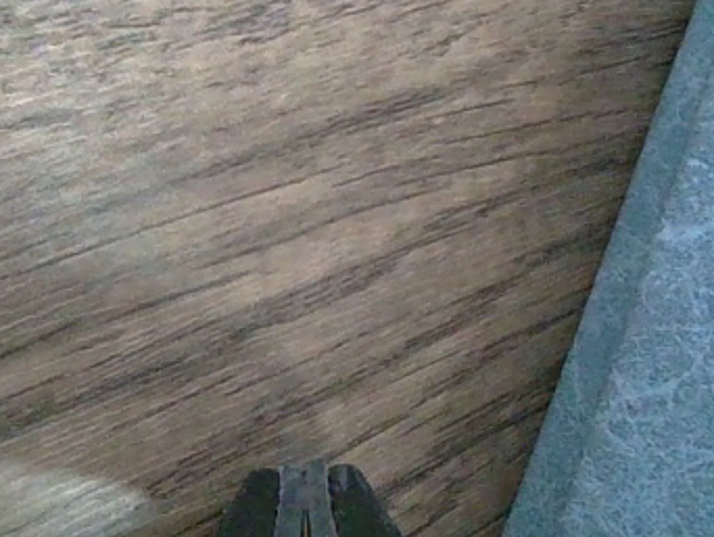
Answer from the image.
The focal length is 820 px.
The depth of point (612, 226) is 12.9 cm.
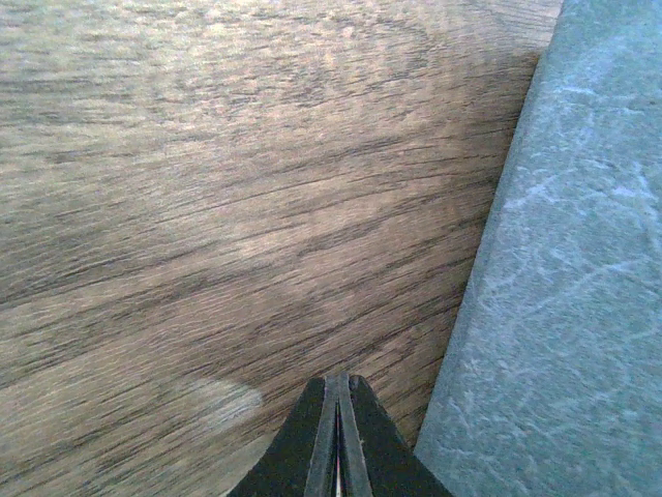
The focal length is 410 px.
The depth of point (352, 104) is 9.5 cm.
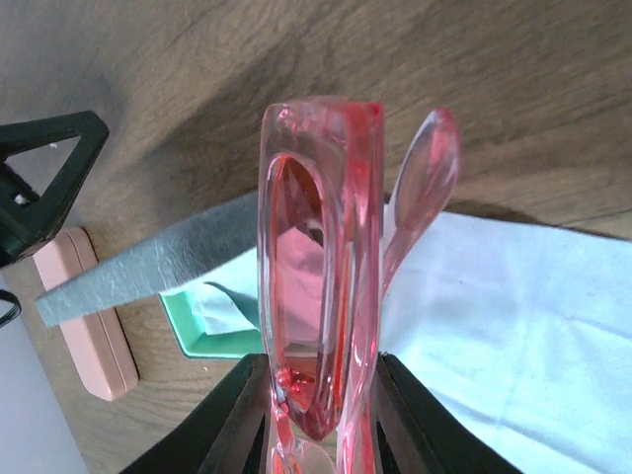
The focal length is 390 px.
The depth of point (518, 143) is 12.1 cm.
